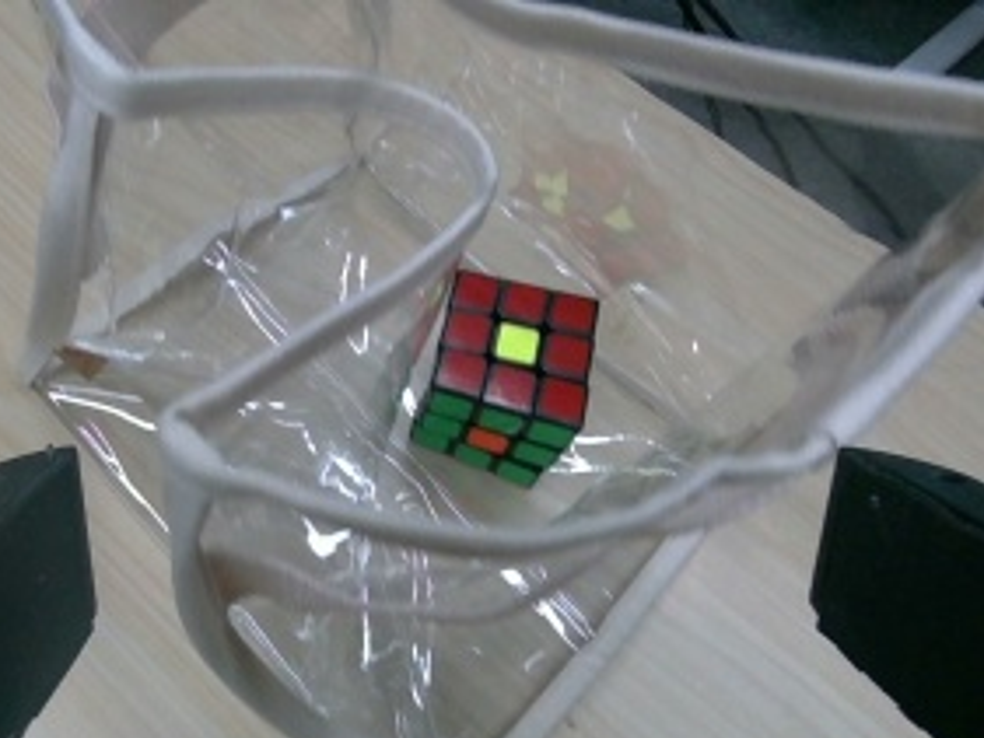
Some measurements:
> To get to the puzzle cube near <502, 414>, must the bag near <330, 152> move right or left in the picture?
Right
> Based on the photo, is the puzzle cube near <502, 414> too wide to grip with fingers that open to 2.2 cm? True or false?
True
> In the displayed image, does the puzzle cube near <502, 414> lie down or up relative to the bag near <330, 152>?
Down
